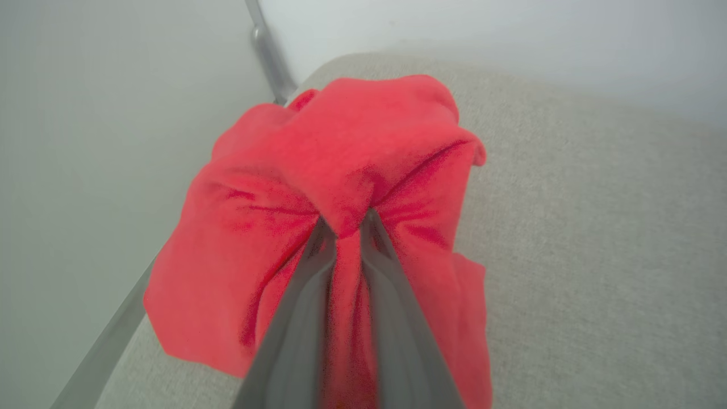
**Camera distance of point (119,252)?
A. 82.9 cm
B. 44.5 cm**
B.

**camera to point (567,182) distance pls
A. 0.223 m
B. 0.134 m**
A.

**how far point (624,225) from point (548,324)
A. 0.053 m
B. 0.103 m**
B.

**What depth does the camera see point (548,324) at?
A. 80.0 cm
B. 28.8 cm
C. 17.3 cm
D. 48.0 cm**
C.

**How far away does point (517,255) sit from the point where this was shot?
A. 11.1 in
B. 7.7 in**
B.

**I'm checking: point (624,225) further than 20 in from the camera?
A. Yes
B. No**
B.

